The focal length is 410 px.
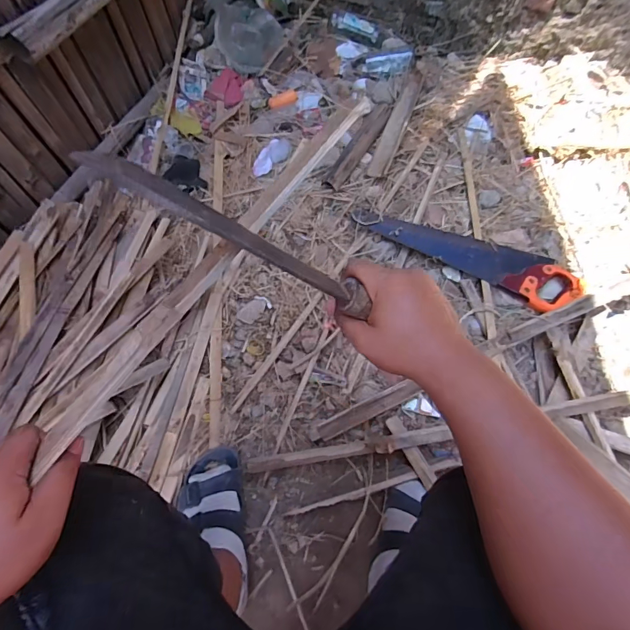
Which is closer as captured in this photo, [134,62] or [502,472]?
[502,472]

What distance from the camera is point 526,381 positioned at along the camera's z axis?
819mm

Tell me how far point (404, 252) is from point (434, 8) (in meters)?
0.754

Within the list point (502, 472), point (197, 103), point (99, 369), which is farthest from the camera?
point (197, 103)

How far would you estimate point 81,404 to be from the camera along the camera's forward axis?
0.736 meters

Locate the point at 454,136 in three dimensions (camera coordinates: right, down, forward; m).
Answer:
(0.356, -0.455, 1.048)

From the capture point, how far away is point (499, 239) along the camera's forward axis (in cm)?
92.8

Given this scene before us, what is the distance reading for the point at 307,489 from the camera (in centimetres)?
76.8

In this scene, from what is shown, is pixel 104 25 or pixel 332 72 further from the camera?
pixel 332 72

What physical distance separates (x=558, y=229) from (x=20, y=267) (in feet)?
3.729

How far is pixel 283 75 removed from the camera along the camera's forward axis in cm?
116.6

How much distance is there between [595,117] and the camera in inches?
42.03

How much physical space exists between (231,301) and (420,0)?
3.274ft

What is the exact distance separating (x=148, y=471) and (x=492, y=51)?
1.386m

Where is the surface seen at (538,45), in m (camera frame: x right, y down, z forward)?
(0.621, -0.750, 1.143)

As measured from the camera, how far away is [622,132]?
3.404 ft

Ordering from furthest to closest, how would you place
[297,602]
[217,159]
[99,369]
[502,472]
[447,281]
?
[217,159] → [447,281] → [99,369] → [297,602] → [502,472]

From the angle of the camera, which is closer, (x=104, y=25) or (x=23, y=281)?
(x=23, y=281)

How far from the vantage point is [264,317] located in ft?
2.890

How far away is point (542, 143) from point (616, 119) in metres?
0.242

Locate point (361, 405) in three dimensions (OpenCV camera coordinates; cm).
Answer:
(8.7, 17.1, 77.7)

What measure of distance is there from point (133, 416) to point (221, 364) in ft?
0.613

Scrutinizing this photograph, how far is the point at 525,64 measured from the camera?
1.170m
